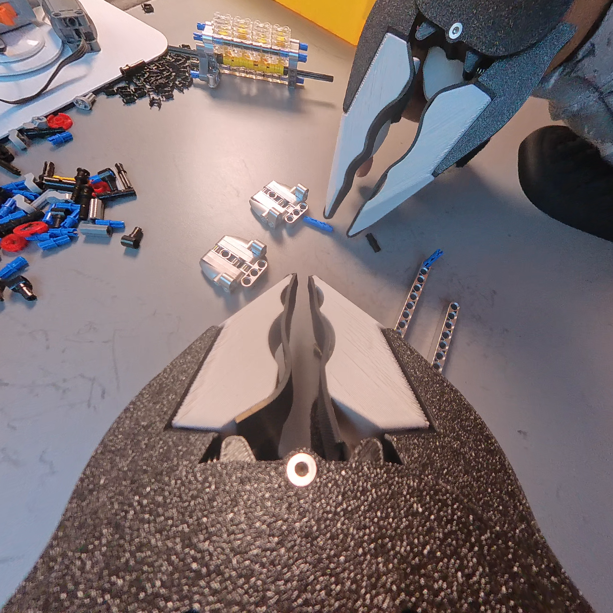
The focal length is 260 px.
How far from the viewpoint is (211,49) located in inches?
8.73

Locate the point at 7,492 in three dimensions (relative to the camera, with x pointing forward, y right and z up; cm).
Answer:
(12.0, -13.9, -8.7)

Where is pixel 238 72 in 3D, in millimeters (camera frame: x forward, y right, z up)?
(254, -67, 231)

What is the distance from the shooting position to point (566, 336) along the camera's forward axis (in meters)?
0.20

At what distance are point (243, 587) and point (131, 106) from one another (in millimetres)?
315

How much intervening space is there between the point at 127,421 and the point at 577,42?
11.26 inches

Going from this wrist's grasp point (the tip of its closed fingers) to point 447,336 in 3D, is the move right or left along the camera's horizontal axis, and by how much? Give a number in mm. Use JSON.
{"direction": "right", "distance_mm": 97}

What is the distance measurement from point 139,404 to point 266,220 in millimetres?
155

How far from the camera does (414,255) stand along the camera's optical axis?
20.5 centimetres

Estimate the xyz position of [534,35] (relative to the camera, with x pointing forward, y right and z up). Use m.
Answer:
(0.116, 0.103, 0.122)

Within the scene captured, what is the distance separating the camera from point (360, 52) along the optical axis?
0.15 meters

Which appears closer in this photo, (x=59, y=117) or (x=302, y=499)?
(x=302, y=499)

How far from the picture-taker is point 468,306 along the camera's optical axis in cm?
19.4

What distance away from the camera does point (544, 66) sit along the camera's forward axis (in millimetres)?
120

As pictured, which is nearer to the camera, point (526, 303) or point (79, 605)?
point (79, 605)

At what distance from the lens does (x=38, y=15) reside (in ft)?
0.77

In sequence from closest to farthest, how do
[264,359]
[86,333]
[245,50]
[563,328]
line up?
[264,359] < [86,333] < [563,328] < [245,50]

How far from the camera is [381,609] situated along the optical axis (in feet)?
0.12

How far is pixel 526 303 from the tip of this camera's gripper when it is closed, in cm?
18.0

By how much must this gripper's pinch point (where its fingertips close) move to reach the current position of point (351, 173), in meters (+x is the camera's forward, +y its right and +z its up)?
(0.026, 0.031, 0.078)

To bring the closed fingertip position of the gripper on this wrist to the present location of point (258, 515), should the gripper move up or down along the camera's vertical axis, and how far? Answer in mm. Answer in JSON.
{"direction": "down", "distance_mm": 52}

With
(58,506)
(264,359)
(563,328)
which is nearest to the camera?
(264,359)

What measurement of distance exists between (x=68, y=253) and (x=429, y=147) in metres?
0.23

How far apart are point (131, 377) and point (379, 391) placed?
141 mm

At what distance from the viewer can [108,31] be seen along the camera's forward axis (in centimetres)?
24.6

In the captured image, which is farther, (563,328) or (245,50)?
(245,50)

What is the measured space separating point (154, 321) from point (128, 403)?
0.154 ft
